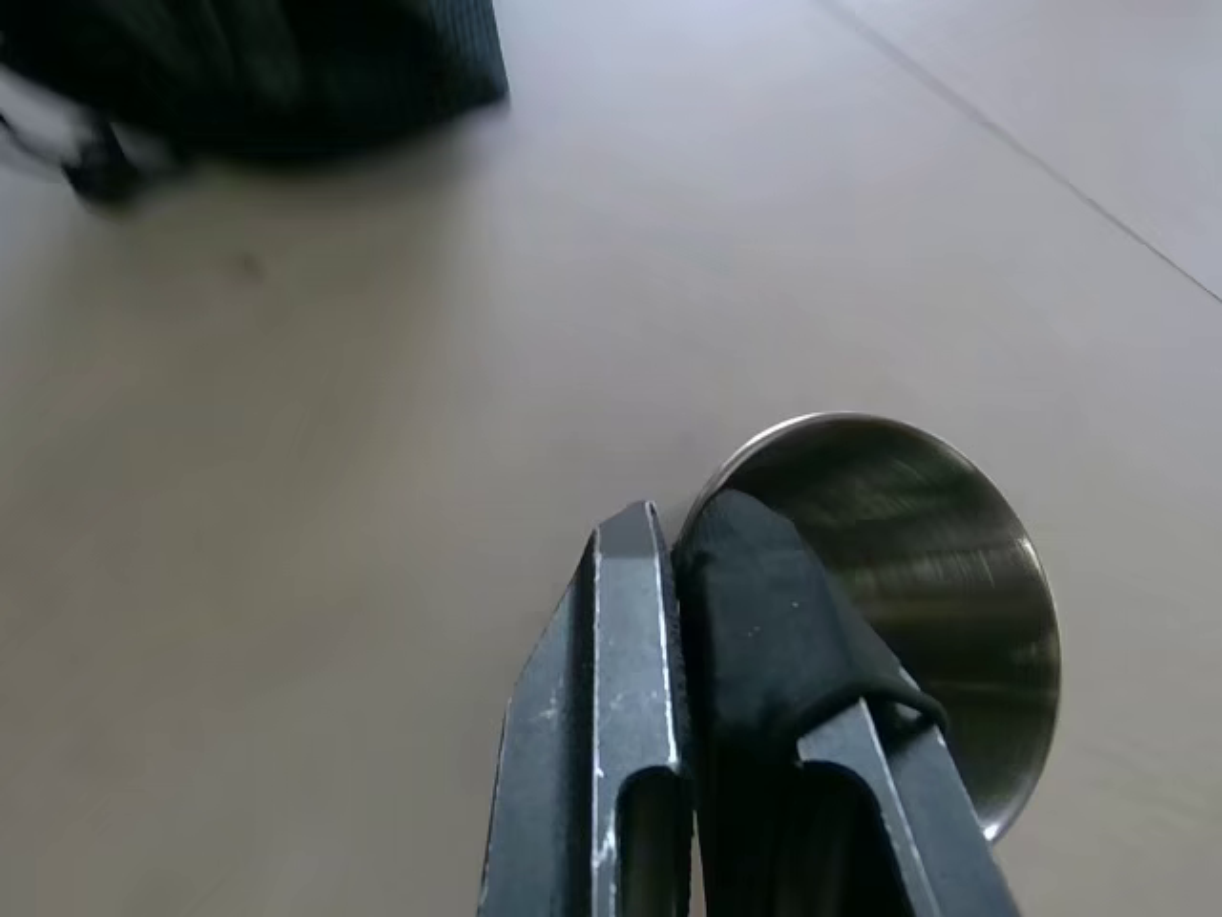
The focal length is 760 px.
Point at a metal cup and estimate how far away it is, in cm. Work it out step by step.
Pixel: (938, 574)
Opposite edges: (798, 418), (1052, 735)
Apparent size = √((1052 - 798)² + (735 - 418)²) = 406 px
True size ≈ 7.4 cm
Depth = focal length · true size / apparent size = 760 · 7.4 / 406 = 13.9 cm
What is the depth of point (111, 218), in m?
0.184
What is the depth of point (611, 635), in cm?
6.6
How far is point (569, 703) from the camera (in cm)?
6.2
